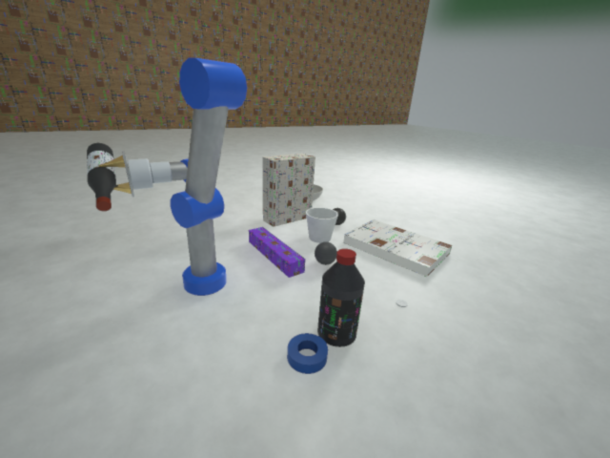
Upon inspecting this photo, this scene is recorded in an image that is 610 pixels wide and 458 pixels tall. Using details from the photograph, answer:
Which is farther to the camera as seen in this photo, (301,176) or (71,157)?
(71,157)

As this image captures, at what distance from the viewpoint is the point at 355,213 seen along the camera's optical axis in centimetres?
108.4

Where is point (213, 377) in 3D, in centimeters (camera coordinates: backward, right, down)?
(-43.5, -13.3, 21.5)

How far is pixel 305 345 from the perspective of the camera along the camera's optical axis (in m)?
0.489

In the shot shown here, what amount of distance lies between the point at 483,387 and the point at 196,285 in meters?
0.514

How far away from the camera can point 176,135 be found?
2586mm

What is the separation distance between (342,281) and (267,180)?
0.524 m

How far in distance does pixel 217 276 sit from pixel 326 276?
0.250 meters

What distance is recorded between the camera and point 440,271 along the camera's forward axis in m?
0.742

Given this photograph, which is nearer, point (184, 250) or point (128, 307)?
point (128, 307)

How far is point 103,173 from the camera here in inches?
28.69

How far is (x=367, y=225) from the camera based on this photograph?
2.999 ft

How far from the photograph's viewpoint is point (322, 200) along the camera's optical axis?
1.193 meters

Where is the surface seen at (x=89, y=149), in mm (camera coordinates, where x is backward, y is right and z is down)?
(-792, -571, -210)

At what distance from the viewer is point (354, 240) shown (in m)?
0.831

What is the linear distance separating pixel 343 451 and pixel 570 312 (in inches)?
22.68

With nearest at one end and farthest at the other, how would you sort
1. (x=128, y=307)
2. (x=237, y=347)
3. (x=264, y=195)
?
(x=237, y=347), (x=128, y=307), (x=264, y=195)
